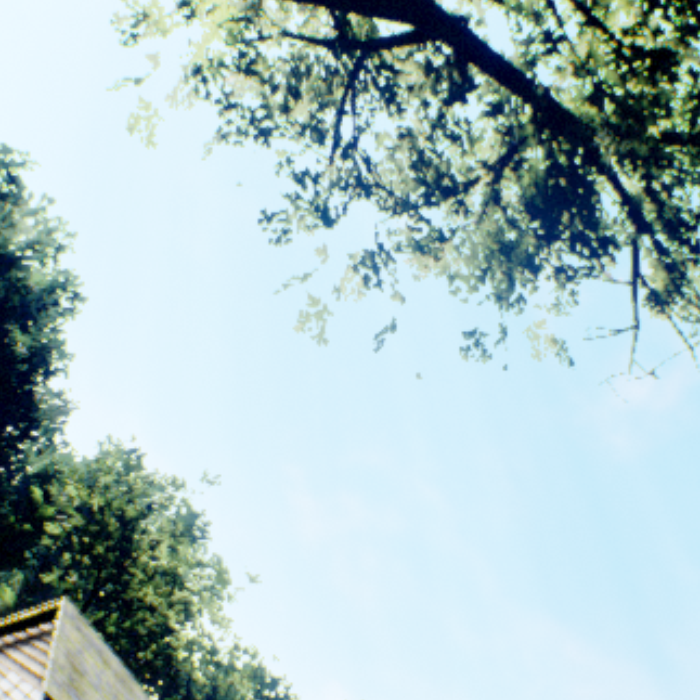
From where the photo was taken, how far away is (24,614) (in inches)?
814

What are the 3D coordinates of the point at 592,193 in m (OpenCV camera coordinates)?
(4.12, -2.52, 12.15)

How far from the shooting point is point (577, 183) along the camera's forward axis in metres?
12.1

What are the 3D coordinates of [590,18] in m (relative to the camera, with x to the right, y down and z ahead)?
(2.73, -3.66, 8.41)

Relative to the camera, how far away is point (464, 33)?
10.3 meters

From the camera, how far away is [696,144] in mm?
12020

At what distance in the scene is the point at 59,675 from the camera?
1423cm

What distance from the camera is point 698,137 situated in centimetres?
1187

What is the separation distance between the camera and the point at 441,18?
9.96m

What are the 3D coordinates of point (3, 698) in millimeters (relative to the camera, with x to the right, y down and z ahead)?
(-8503, 8630, 16079)

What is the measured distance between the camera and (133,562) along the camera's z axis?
50.3 metres

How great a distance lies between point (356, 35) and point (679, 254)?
6.87 meters

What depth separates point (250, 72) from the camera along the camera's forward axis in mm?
15473

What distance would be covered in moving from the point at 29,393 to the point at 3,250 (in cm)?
1578
